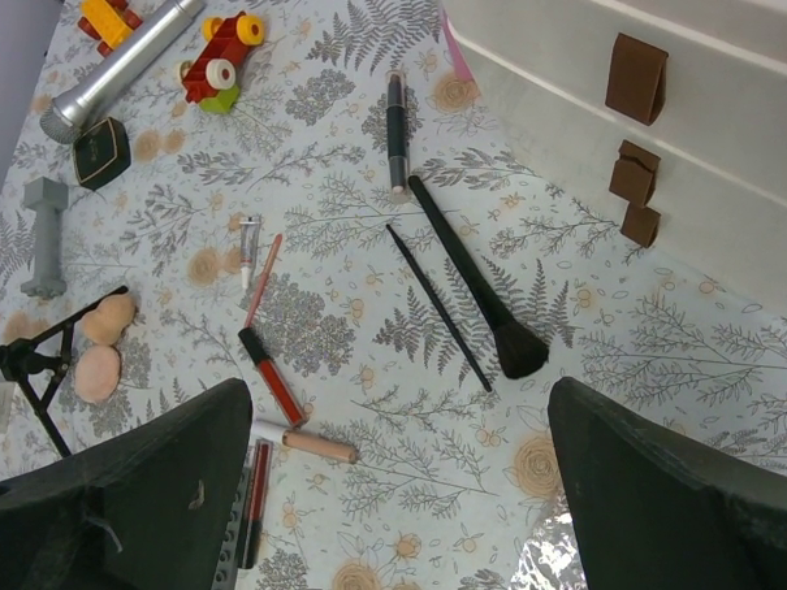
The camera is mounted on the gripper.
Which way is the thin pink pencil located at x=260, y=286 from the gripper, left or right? Relative to my fingers, the thin pink pencil located at x=260, y=286 is on my left.
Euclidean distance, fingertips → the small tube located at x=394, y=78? The small tube located at x=394, y=78 lies roughly 16 inches from the fingertips.
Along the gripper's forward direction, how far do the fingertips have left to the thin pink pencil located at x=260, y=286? The forward distance from the fingertips along the gripper's pointing direction to the thin pink pencil located at x=260, y=286 is 11 inches.
